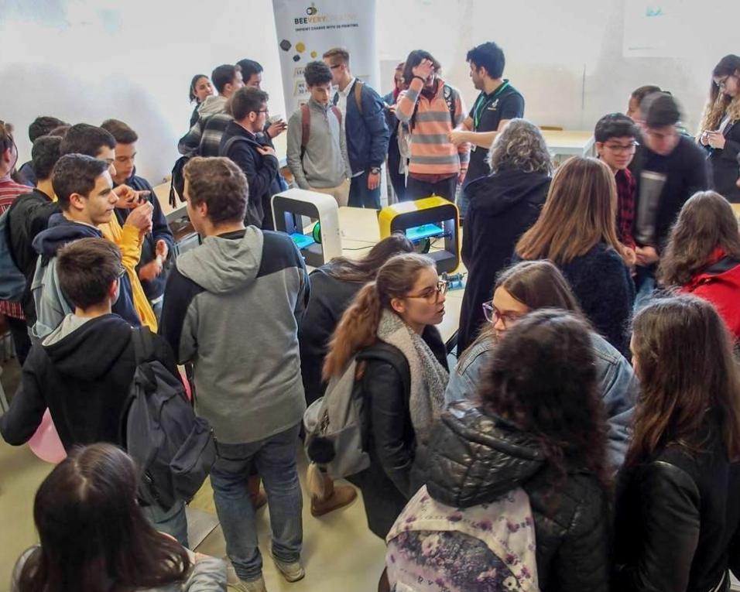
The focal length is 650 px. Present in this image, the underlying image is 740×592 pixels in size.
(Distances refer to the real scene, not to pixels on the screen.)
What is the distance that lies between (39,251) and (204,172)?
71cm

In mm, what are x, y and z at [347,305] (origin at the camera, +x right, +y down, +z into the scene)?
(-74, 30, 2127)

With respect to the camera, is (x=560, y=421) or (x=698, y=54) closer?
(x=560, y=421)

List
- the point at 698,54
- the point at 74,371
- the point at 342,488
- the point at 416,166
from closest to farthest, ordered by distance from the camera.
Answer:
the point at 74,371, the point at 342,488, the point at 416,166, the point at 698,54

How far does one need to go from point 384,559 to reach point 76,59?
3.87 m

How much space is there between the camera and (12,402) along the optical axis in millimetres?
1833

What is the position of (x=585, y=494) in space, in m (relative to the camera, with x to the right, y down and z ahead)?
(0.36, 0.33, 1.08)

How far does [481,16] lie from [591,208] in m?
4.58

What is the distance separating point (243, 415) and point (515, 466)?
1.18m

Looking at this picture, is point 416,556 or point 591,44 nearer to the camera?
point 416,556

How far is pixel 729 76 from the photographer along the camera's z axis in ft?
12.9

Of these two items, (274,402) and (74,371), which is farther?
(274,402)

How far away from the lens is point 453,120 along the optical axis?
445 centimetres

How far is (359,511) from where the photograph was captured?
2627 mm

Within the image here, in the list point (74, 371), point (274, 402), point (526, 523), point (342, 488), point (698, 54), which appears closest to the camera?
point (526, 523)

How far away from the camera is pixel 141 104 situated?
196 inches

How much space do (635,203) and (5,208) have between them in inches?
104

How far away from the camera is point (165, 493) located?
1786mm

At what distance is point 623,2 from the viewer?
5438mm

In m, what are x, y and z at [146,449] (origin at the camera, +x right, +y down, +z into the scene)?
(-0.59, 0.40, 1.72)

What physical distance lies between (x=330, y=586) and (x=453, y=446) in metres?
1.46

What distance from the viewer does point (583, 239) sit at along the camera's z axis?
2.05m

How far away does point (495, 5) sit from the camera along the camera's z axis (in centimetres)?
593
